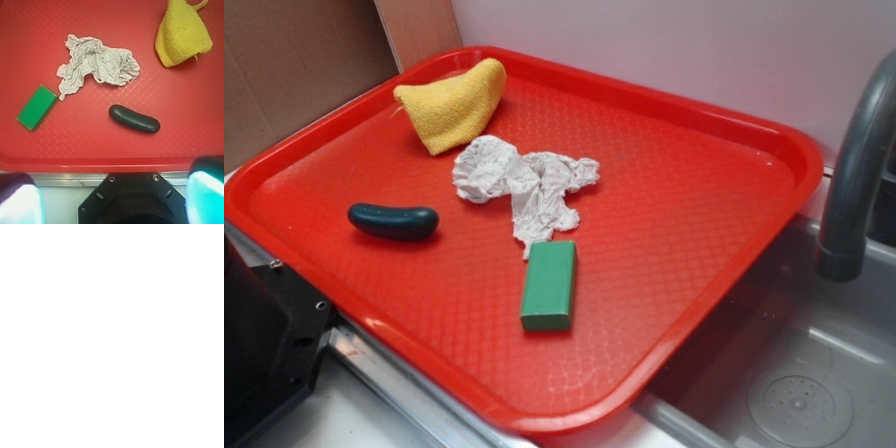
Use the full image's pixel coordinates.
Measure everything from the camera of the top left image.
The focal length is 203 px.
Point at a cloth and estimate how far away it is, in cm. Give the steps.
Pixel: (182, 32)
Edges: (158, 32), (205, 27)
Size in pixels = √((205 − 158)² + (32 − 27)²) = 47 px
Actual size ≈ 6.5 cm
Distance = focal length × actual size ÷ size in pixels = 203 × 6.5 ÷ 47 = 28.1 cm
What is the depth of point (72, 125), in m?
0.29
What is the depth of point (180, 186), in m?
0.28
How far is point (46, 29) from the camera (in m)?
0.30
